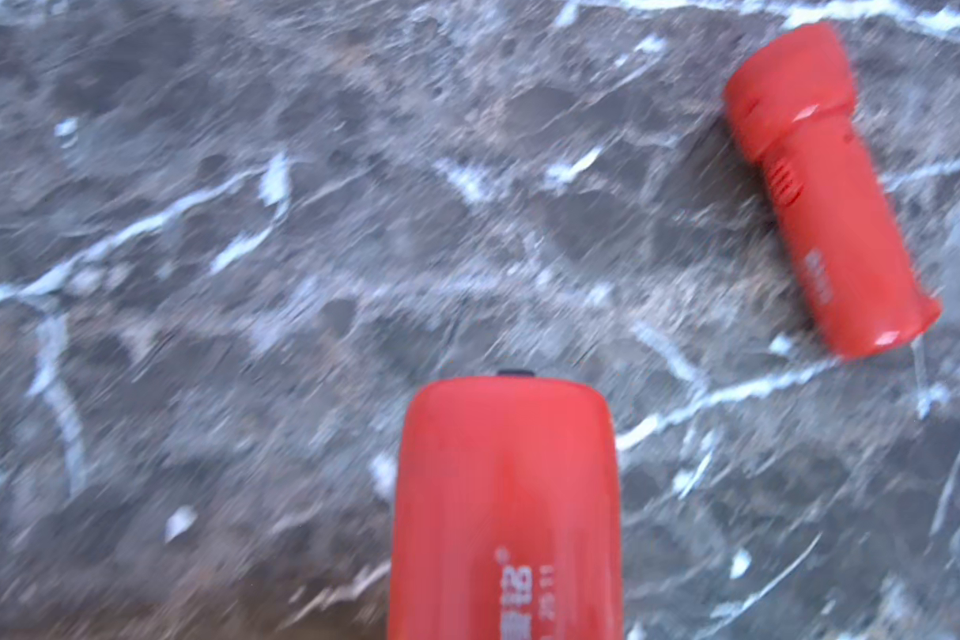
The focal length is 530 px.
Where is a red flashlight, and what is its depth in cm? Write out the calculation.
Pixel: (793, 92)
Edges: (771, 44), (886, 349)
Apparent size = √((886 - 771)² + (349 - 44)²) = 326 px
Physical size ≈ 12.0 cm
Depth = focal length × physical size / apparent size = 530 × 12.0 / 326 = 19.5 cm
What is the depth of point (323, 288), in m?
0.230
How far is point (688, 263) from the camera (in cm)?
23.6
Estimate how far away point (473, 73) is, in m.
0.246
